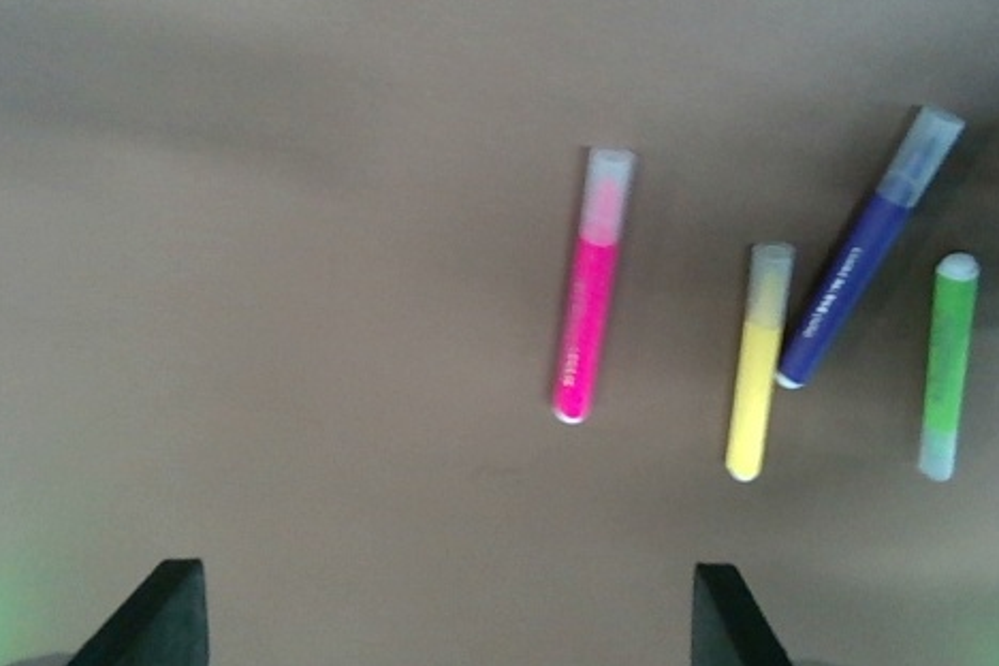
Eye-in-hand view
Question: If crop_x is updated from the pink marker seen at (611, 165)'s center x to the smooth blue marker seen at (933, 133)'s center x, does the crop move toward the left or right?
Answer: Right.

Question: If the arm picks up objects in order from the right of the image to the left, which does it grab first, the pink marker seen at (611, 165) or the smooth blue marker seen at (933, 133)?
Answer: The smooth blue marker.

